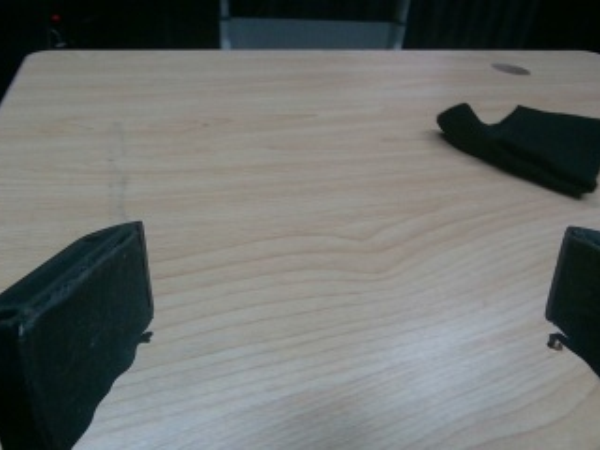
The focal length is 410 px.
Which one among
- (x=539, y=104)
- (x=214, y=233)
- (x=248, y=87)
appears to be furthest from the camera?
(x=539, y=104)

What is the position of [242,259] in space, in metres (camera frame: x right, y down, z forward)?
(-0.028, 0.017, 0.199)

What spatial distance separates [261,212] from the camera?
230mm

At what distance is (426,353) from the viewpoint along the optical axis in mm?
163

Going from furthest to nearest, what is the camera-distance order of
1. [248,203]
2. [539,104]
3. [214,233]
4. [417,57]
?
[417,57], [539,104], [248,203], [214,233]

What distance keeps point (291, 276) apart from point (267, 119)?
0.181 m

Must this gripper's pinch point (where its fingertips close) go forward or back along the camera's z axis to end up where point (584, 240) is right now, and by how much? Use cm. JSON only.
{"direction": "back", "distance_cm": 3.4}

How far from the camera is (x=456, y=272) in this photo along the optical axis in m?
0.202

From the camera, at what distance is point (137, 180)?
24.7 cm

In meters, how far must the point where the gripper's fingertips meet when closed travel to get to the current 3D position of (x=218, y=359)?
0.074

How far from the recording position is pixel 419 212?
0.242 metres

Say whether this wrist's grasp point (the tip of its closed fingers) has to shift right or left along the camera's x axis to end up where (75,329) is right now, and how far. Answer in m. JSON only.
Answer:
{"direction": "left", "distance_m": 0.048}

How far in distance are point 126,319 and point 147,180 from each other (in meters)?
0.185

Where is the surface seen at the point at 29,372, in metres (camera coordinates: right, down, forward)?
(-0.036, 0.020, 0.055)

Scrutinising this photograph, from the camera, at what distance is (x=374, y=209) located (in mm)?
242

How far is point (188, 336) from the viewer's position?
16.2 centimetres

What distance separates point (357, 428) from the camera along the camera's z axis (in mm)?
137

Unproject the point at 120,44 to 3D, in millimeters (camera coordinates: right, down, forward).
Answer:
(-647, -655, 1483)

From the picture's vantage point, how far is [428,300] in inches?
7.33

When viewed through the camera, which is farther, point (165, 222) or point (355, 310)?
point (165, 222)

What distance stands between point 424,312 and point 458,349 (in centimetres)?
2.2

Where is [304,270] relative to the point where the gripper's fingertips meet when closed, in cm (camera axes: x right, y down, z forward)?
(-1.0, 1.5, 8.3)

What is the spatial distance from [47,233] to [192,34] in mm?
1485

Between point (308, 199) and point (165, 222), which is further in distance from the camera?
point (308, 199)

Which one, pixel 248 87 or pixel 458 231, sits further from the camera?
pixel 248 87

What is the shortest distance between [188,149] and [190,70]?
0.576 feet

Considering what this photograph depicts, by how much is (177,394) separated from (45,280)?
9.3cm
